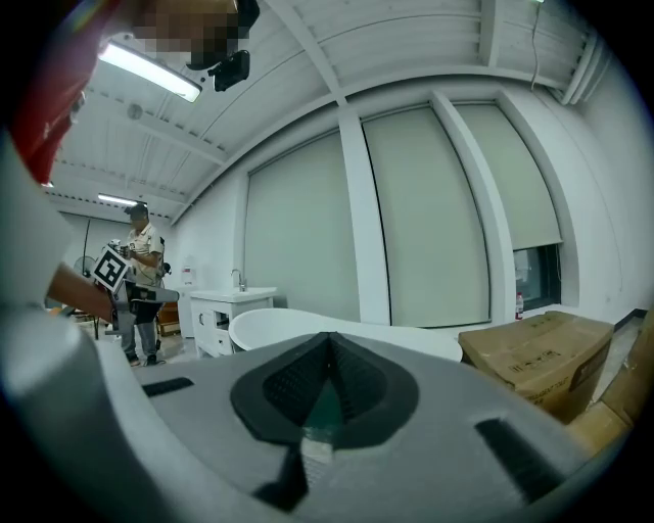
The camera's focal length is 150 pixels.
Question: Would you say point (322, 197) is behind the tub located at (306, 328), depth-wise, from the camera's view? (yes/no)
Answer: yes

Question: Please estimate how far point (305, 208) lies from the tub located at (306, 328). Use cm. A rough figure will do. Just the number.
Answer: 115

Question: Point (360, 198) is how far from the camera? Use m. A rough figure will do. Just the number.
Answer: 1.18

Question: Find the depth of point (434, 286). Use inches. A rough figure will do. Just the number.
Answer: 39

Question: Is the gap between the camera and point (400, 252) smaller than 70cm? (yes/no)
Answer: no

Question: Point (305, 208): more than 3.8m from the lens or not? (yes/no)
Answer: no

